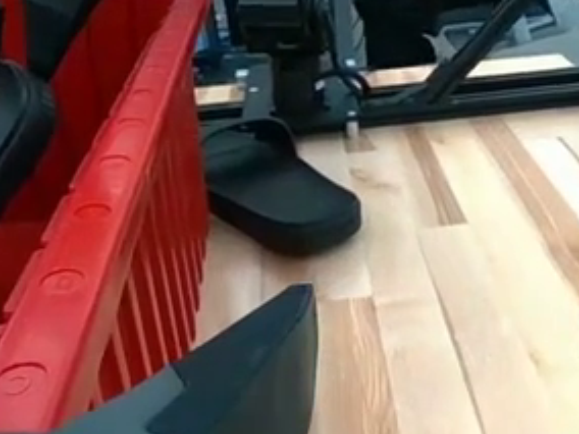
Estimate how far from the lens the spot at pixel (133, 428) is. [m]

About 0.065 meters from the camera.

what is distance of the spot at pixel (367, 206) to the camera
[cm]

The depth is 60.0 centimeters.

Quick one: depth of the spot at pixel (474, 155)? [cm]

Maybe 66.7 centimeters.

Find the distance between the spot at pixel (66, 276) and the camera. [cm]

I'd estimate 16.9 centimeters.

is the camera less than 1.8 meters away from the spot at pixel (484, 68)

yep

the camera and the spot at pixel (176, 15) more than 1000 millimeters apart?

nope

